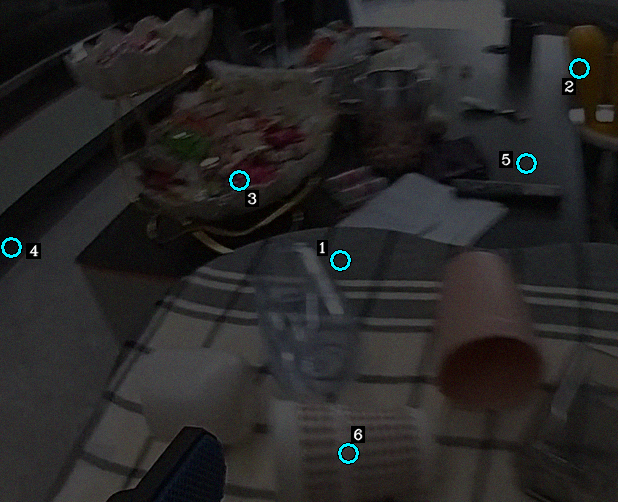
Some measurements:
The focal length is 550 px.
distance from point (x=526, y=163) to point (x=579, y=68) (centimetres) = 54.3
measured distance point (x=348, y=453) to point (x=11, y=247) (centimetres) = 171.1
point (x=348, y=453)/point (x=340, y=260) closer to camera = point (x=348, y=453)
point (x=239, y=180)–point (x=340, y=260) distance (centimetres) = 22.7
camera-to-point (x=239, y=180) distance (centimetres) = 67.9
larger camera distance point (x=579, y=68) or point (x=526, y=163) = point (x=579, y=68)
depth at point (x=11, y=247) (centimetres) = 164.4
